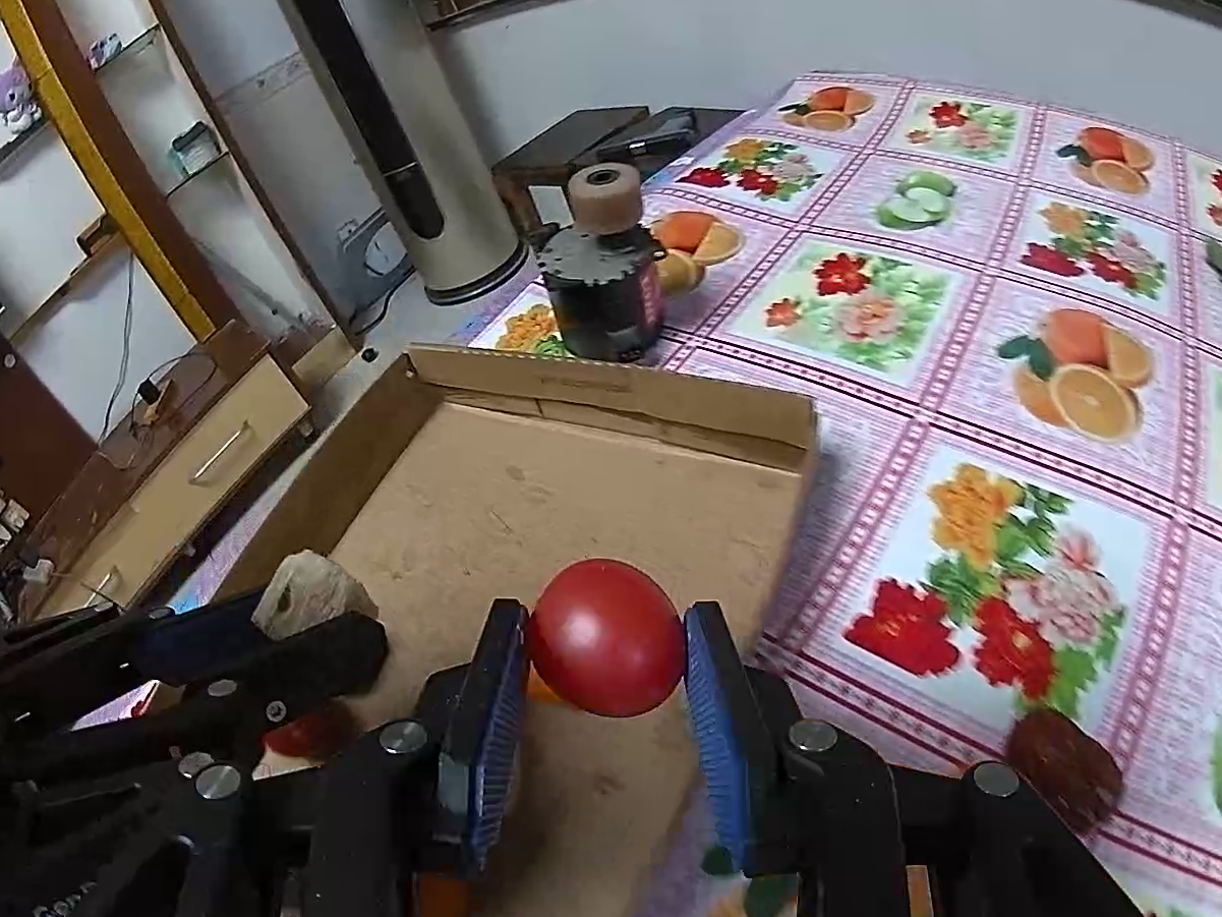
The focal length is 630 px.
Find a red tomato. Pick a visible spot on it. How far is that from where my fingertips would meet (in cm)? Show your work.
Where the fingertips would meet: at (605, 631), depth ~ 12.9 cm
Red tomato: at (604, 636), depth ~ 11.1 cm
Forward = object depth - fingertip depth = 11.1 - 12.9 = -1.8 cm
Right of the fingertips ~ 0.0 cm
Down from the fingertips ~ -0.4 cm
Total distance = sqrt(forward**2 + right**2 + down**2) = sqrt((-1.8)**2 + 0.0**2 + (-0.4)**2) = 1.8 cm
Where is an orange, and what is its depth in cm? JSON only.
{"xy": [1091, 402], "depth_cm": 21.2}
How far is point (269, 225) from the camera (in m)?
1.65
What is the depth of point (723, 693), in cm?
9.1
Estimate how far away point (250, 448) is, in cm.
157.7
